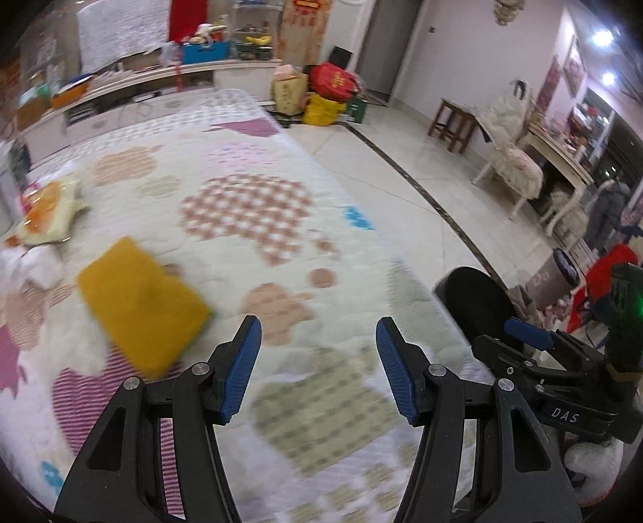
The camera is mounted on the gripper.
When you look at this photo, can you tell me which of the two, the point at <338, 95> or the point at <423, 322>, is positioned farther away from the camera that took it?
It would be the point at <338, 95>.

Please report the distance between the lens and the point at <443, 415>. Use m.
The depth is 0.05 m.

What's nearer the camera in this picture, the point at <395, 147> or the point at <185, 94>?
The point at <185, 94> is closer to the camera.

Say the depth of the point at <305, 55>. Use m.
The camera is 1.50 m from the point at <305, 55>.

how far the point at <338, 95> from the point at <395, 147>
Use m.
~0.60 m

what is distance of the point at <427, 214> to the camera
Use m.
It's about 1.21 m away.

